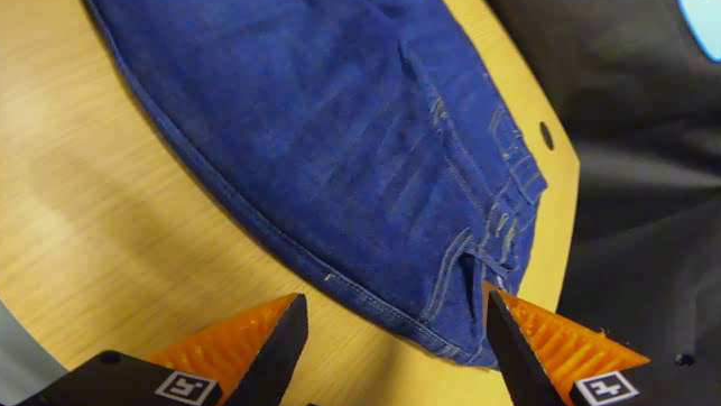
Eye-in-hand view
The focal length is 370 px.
the jeans near 279,60 distance to camera	19.3 cm
camera range to the black cloth wall near 693,126	52.6 cm
the point at 314,171 z-depth	19.2 cm
the point at 619,116/the point at 538,174 closer to camera	the point at 538,174
